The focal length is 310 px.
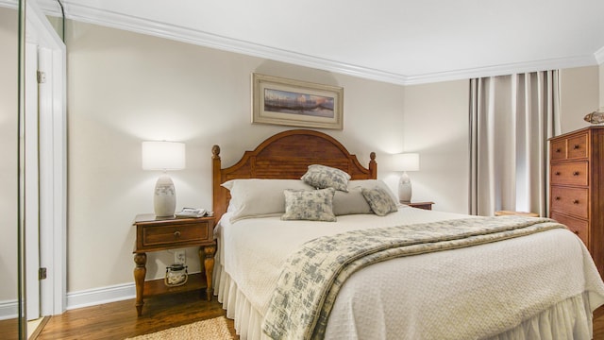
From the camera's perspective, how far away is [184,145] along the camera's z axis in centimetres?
260

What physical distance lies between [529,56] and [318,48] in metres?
2.37

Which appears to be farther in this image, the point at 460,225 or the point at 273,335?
the point at 460,225

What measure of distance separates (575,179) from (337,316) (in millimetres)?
3063

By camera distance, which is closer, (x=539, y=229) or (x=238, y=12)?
(x=539, y=229)

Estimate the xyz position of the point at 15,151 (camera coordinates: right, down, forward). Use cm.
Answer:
(-119, -8, 127)

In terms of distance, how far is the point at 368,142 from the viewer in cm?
396

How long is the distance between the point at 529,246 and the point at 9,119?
2486 mm

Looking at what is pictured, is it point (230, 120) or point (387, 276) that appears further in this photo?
point (230, 120)

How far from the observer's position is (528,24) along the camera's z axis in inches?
106

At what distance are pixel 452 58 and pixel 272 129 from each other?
222 cm

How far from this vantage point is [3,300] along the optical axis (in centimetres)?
117

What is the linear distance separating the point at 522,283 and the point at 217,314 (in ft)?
6.43

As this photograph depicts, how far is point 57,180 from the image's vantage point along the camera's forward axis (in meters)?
2.31

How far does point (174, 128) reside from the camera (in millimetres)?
2805

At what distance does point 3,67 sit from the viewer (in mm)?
1171

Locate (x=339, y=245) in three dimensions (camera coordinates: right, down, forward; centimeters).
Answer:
(17, 34, 140)

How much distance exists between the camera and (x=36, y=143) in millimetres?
2213

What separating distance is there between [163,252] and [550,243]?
2.84m

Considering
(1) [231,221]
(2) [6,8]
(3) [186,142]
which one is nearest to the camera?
(2) [6,8]

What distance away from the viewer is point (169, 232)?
2.35 meters

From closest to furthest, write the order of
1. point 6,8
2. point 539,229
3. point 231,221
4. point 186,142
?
1. point 6,8
2. point 539,229
3. point 231,221
4. point 186,142

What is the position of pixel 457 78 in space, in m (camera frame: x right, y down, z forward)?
(2.01, -1.18, 3.98)
